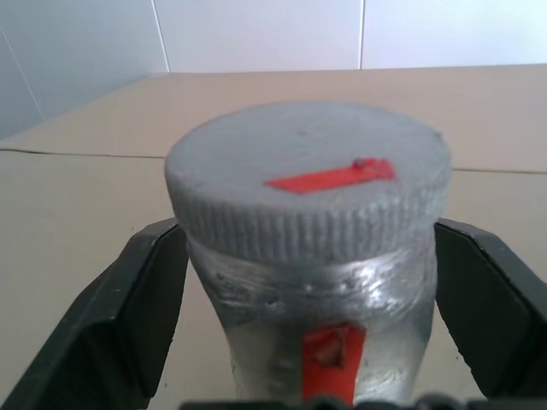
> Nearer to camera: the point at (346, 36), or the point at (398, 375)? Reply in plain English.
The point at (398, 375) sits closer.
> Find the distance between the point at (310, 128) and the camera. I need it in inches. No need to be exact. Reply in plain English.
That's 3 in.
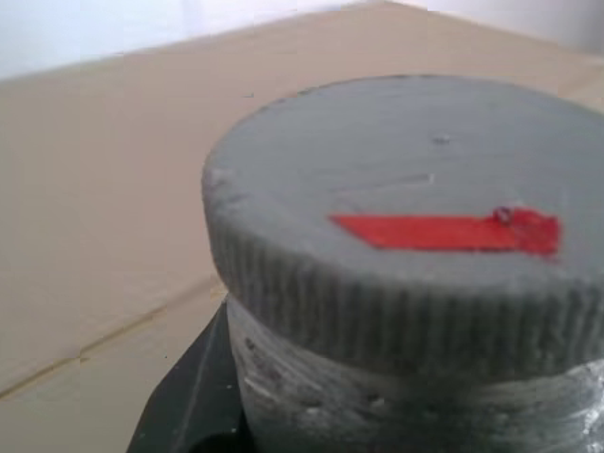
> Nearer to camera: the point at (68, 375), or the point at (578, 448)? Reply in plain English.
The point at (578, 448) sits closer.
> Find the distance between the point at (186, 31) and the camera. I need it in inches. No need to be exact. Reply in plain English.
That's 26 in.
